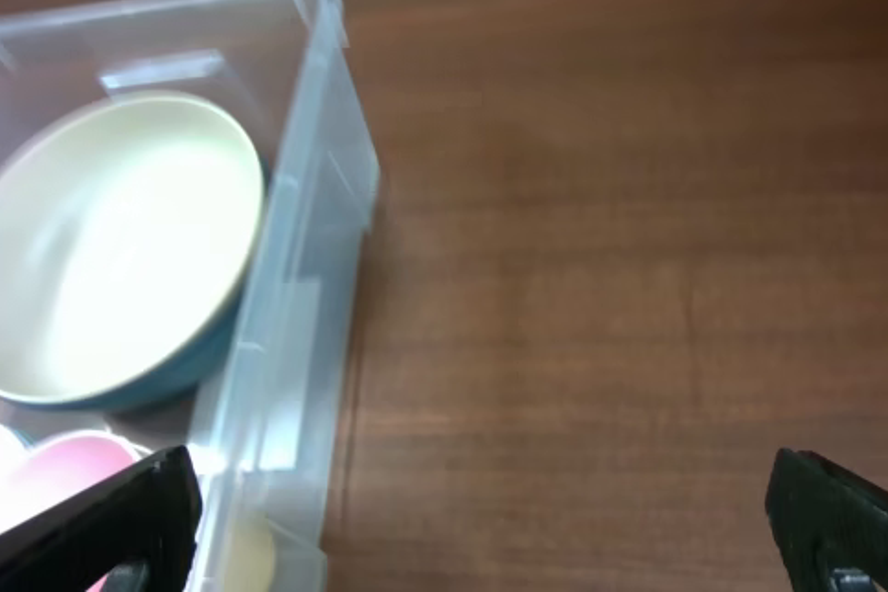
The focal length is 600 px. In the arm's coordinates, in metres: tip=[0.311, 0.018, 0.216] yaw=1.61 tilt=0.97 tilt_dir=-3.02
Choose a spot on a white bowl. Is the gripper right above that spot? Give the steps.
White bowl: pixel (109, 230)
Where the gripper would land: (559, 569)
Error right in the image ≈ -0.288 m
Error up in the image ≈ 0.199 m
Image right, in the arm's axes = (cos(yaw), sin(yaw)) = (cos(1.61), sin(1.61)) = (-0.039, 0.999)
Image up, in the arm's axes = (-sin(yaw), cos(yaw)) = (-0.999, -0.039)
Move = error right · image right + error up · image up = -0.288 · (-0.039, 0.999) + 0.199 · (-0.999, -0.039) = (-0.188, -0.295) m
Goal = tip + move = (0.311, 0.018) + (-0.188, -0.295) = (0.123, -0.277) m
Length of the move = √((-0.188)² + (-0.295)²) = 0.350 m
Lined up (within 0.02 m)? 0.350 ≥ 0.02, so no
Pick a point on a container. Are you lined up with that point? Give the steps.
Container: pixel (236, 43)
Where the gripper would land: (559, 569)
Error right in the image ≈ -0.185 m
Error up in the image ≈ 0.289 m
Image right, in the arm's axes = (cos(yaw), sin(yaw)) = (cos(1.61), sin(1.61)) = (-0.039, 0.999)
Image up, in the arm's axes = (-sin(yaw), cos(yaw)) = (-0.999, -0.039)
Move = error right · image right + error up · image up = -0.185 · (-0.039, 0.999) + 0.289 · (-0.999, -0.039) = (-0.281, -0.196) m
Goal = tip + move = (0.311, 0.018) + (-0.281, -0.196) = (0.030, -0.178) m
Length of the move = √((-0.281)² + (-0.196)²) = 0.343 m
Lined up (within 0.02 m)? 0.343 ≥ 0.02, so no
